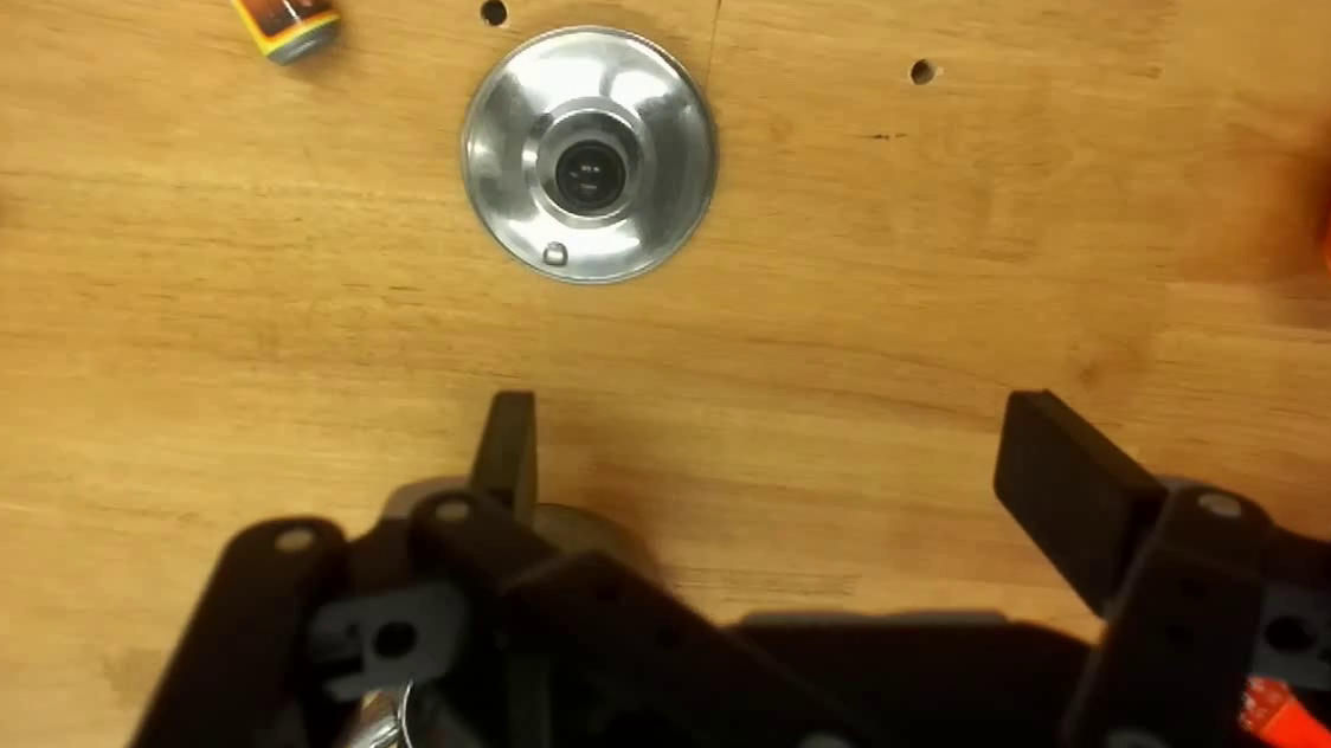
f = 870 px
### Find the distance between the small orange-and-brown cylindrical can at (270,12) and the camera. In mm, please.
285 millimeters

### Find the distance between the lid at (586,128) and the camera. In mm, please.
311 millimeters

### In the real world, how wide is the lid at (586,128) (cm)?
9.4 centimeters

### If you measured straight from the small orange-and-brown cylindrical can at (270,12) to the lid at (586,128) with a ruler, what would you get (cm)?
11.1 centimeters

